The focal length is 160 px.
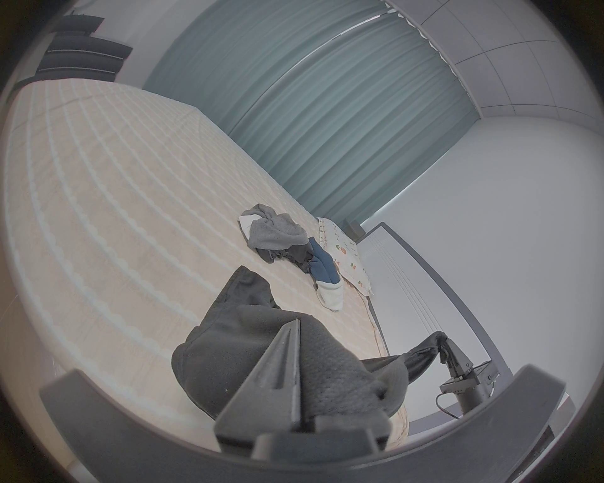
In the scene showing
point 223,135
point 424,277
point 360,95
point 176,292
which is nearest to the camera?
point 176,292

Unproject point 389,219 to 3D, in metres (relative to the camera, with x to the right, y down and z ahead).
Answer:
(0.847, -0.218, 1.456)

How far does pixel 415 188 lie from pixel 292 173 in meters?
1.274

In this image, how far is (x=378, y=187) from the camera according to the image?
5.258 feet

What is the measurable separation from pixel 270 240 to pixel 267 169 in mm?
1327

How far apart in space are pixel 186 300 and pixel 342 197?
1.670 metres

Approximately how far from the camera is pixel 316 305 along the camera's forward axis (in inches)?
21.48

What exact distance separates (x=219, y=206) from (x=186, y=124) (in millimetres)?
675

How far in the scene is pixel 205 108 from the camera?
4.102 feet

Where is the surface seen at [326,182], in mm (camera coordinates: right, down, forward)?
(250, -602, 1609)

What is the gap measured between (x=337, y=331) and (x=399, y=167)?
1728 mm

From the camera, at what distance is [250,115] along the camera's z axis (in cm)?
131.0

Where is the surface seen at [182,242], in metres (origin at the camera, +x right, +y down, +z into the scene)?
(-0.254, 0.003, 0.301)

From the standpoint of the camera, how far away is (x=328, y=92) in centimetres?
118.9

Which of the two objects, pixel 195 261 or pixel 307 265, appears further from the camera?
pixel 307 265

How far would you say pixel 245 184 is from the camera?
2.513 feet

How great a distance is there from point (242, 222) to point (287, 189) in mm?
1249

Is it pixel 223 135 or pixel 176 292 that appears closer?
pixel 176 292

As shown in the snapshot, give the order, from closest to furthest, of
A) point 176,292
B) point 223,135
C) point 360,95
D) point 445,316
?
point 176,292 < point 445,316 < point 223,135 < point 360,95

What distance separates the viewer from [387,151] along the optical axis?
55.88 inches

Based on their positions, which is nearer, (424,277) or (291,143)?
(424,277)

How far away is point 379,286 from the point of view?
0.991 m

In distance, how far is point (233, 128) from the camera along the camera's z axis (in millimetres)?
1367
